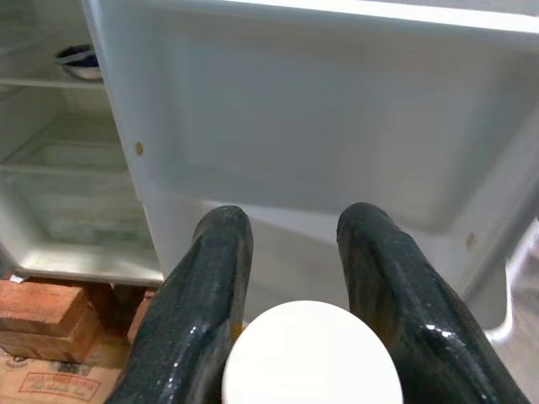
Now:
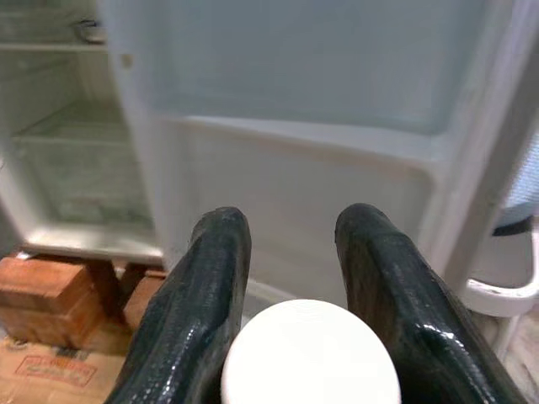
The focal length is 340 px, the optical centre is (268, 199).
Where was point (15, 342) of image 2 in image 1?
[14, 358]
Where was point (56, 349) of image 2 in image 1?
[57, 365]
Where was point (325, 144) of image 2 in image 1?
hidden
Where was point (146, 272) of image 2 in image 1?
[146, 293]
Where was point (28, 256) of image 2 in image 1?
[21, 279]
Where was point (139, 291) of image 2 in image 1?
[140, 314]
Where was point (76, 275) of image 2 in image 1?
[74, 298]
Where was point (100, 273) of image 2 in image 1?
[97, 292]
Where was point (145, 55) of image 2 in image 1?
[158, 139]
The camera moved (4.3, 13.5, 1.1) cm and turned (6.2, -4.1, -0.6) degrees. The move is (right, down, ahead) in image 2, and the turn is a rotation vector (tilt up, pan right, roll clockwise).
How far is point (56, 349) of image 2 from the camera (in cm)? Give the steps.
In image 1: (57, 365)
Lens distortion: small
Without the rotation = (57, 365) rotated by (-6.2, 4.1, 0.6) degrees = (76, 403)
Disparity in y = 403 − 349 = 54 px
Pixels from centre = 403 − 199 = 204 px
Depth = (focal length × move down − pixels from centre × move ahead) ÷ disparity = (340 × 13.5 − 204 × 1.1) ÷ 54 = (4590 − 224.4) ÷ 54 = 4365.6 ÷ 54 = 80.8 cm
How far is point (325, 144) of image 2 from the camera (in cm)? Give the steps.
In image 1: hidden, so can't triangulate
Depth ≈ 32.8 cm
